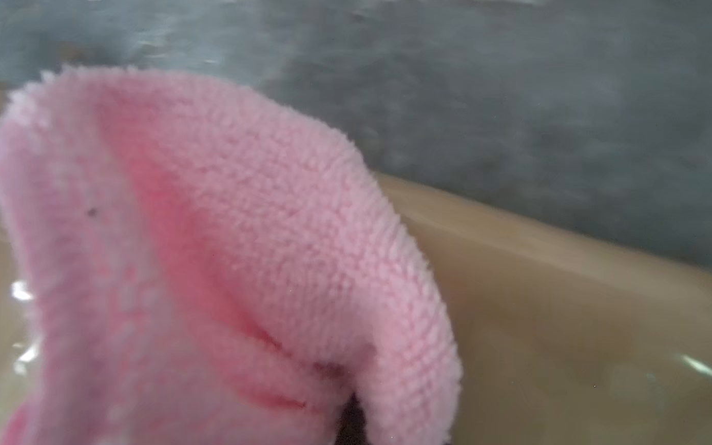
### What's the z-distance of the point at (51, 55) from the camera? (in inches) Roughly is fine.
6 in

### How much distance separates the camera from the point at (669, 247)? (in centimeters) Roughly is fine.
8 cm

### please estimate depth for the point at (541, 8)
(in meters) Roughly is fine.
0.08 m

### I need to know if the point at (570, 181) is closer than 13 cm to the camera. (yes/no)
yes

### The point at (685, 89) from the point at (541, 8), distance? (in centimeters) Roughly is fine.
4 cm

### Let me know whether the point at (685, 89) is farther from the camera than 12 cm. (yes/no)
no

